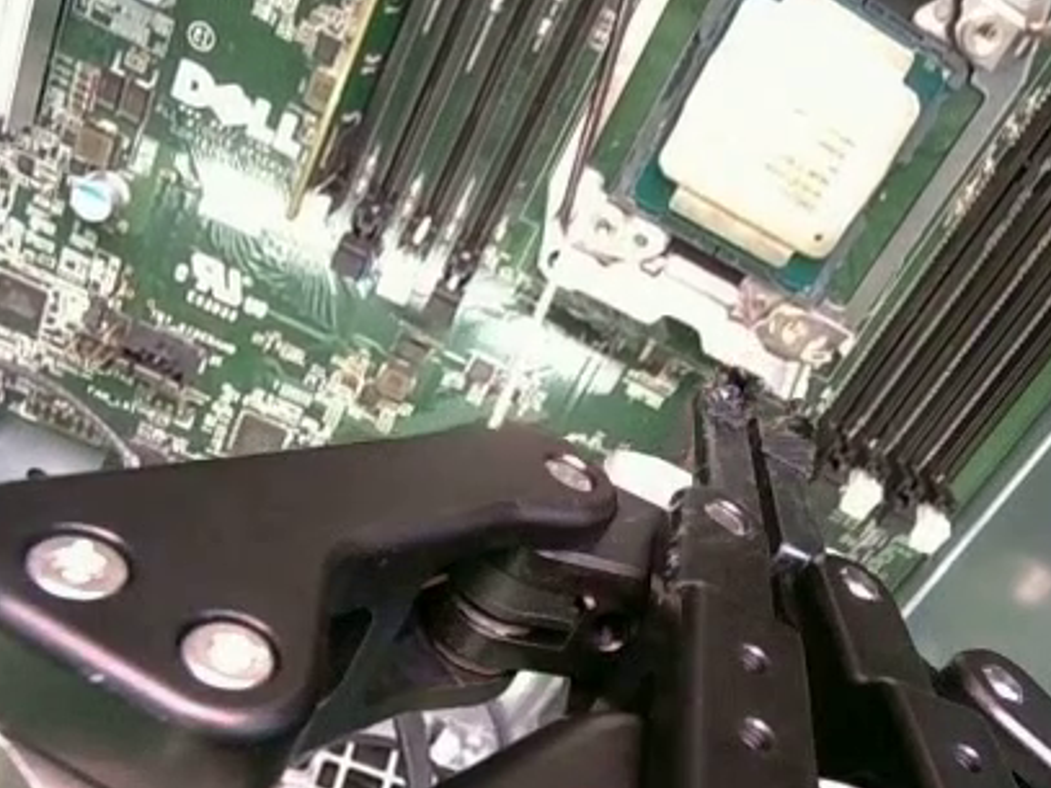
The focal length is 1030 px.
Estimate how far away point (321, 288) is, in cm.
22.6
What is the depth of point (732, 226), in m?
0.214
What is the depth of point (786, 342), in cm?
22.8
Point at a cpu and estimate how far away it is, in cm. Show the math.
Position in the image: (788, 120)
Edge pixels: (727, 240), (856, 13)
Size in the image = sqrt((856 - 727)**2 + (240 - 13)**2) = 261 px
Physical size ~ 4.9 cm
Distance = focal length * physical size / size in the image = 1030 * 4.9 / 261 = 19.3 cm
